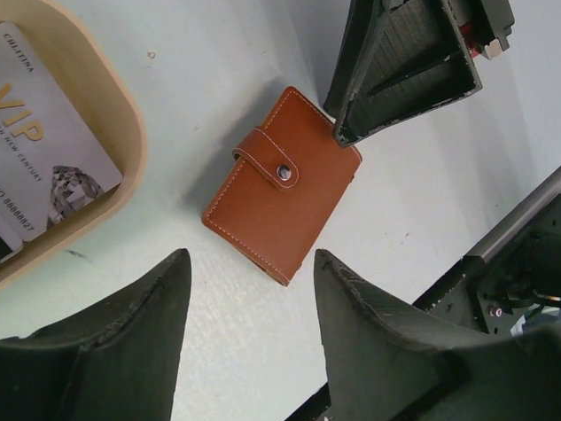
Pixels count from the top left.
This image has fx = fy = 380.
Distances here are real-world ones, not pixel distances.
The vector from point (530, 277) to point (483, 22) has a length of 29.0 centimeters.
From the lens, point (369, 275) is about 30.0 centimeters away.
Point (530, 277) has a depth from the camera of 38.9 centimeters.
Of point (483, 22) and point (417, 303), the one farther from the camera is point (417, 303).
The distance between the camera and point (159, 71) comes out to 21.2 centimeters.
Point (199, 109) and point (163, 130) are 2.6 centimeters apart.
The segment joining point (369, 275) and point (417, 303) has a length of 6.6 centimeters.
